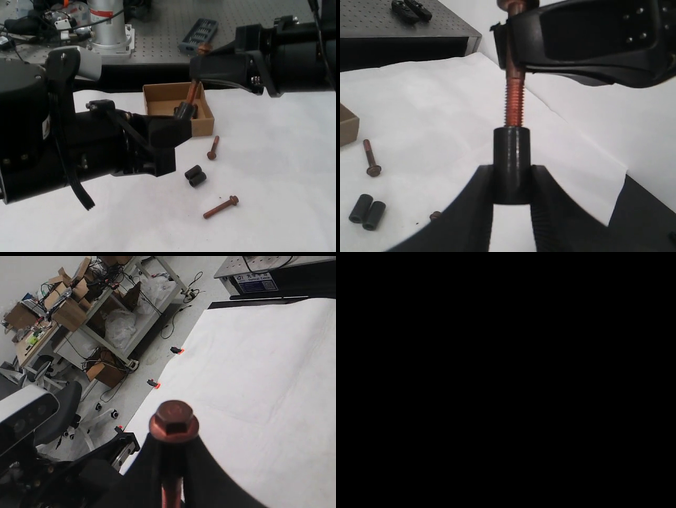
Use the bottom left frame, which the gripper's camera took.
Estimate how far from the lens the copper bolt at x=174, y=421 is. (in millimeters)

roughly 99 mm

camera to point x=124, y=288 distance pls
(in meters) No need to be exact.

roughly 3.46 m

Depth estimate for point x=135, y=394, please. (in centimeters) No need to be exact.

roughly 243 cm

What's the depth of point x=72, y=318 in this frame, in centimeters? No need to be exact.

roughly 222 cm

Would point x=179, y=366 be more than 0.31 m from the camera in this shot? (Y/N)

Y

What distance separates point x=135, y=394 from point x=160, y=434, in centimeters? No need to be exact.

roughly 236 cm

